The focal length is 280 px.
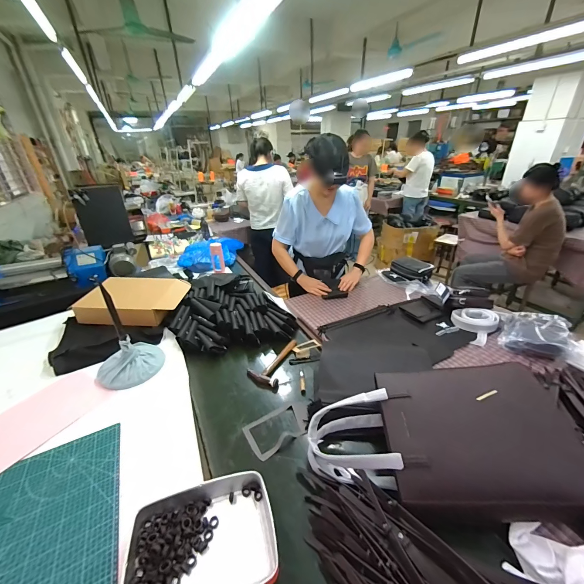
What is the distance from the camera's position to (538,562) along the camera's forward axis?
50.2cm

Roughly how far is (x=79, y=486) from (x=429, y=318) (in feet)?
4.02

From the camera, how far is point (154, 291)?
3.836 ft

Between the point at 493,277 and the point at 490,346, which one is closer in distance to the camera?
the point at 490,346

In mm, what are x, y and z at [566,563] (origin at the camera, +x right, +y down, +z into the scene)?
(472, 466, 479)

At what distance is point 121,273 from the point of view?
1521mm

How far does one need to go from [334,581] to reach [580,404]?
712 mm

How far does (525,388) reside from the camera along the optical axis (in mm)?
634

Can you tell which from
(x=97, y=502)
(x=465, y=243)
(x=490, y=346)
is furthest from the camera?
(x=465, y=243)

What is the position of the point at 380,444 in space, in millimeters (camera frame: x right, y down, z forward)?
(236, 407, 744)

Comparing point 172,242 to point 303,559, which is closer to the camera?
point 303,559

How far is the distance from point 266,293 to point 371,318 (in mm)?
501

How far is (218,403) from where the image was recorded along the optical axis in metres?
0.89

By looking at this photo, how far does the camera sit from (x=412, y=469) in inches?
22.90

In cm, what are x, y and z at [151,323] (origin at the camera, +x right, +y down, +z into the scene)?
(-56.9, 12.6, 112.6)

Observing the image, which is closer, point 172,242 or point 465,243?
point 172,242

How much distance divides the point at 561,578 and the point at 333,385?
54.1 cm

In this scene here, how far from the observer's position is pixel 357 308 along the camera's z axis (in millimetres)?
1271

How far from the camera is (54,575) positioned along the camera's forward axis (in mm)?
506

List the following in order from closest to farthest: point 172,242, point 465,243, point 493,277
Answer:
point 493,277
point 172,242
point 465,243

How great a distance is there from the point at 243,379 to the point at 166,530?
46.4 cm

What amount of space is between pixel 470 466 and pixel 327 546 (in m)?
0.34

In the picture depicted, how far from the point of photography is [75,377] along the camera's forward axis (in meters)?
0.94
